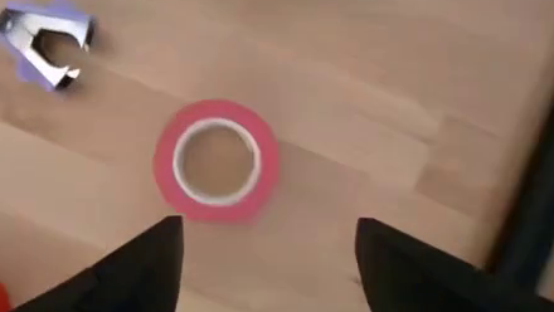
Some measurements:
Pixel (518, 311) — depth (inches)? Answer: 2.5 in
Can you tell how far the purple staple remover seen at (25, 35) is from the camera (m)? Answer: 0.196 m
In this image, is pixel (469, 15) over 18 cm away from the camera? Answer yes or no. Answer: Yes
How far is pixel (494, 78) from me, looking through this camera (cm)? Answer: 23.8 cm
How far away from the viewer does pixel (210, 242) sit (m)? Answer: 0.222 m
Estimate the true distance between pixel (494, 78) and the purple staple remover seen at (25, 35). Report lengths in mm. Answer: 250 mm
